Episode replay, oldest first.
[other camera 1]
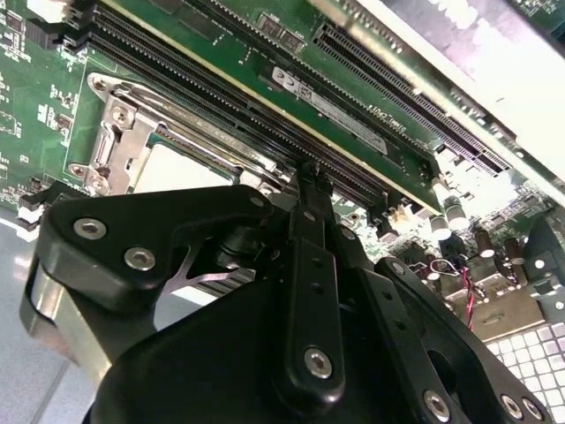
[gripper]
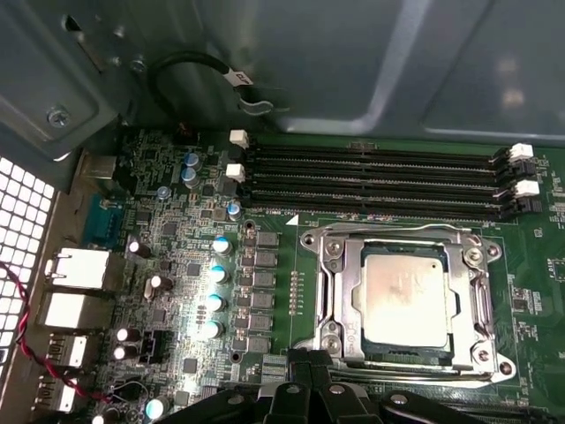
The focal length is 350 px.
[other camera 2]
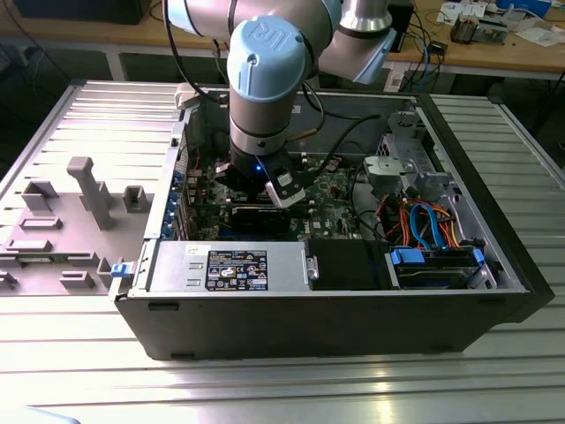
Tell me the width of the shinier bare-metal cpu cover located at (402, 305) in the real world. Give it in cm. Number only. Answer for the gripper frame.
4.4
